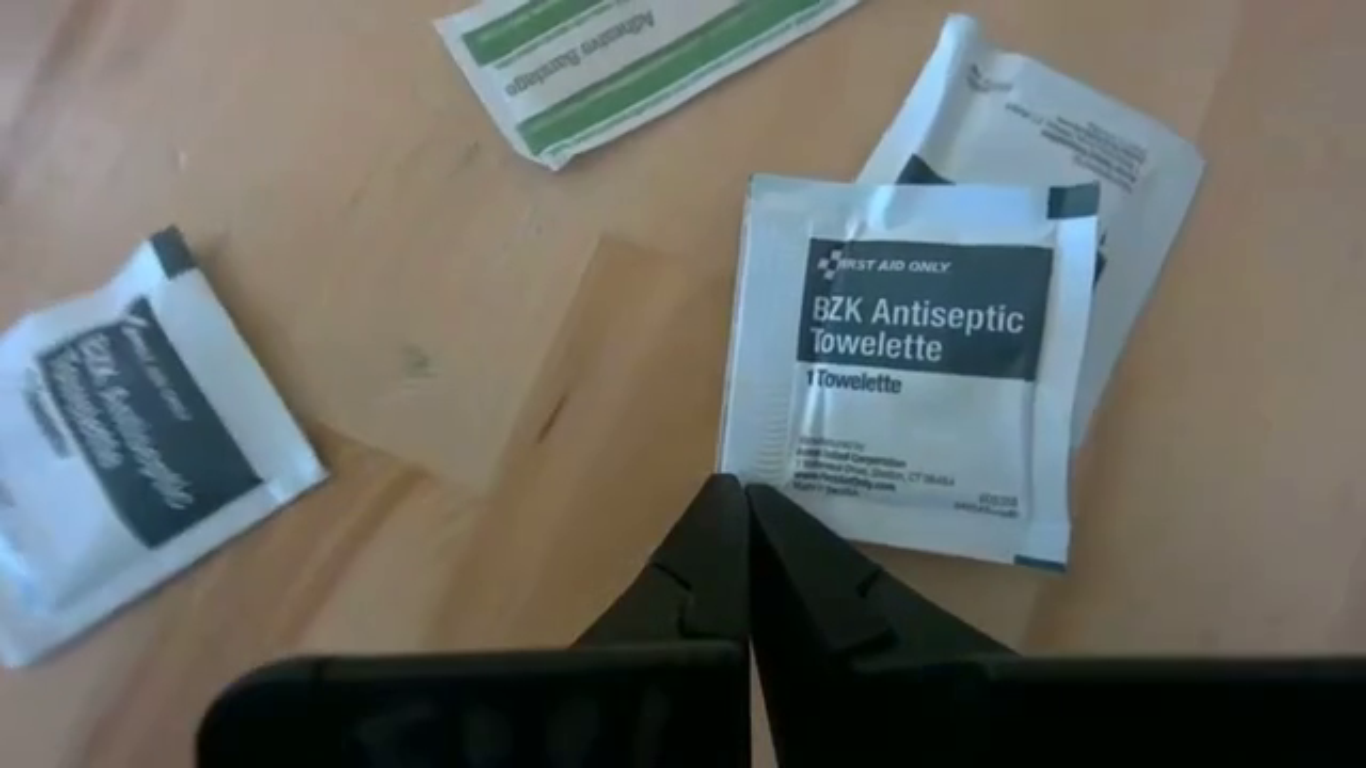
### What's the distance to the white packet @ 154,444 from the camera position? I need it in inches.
4.3 in

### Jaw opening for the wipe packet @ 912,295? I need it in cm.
5.2 cm

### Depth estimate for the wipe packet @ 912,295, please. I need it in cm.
10.5 cm

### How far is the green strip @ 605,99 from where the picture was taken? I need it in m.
0.114 m

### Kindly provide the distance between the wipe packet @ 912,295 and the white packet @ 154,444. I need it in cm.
12.2 cm

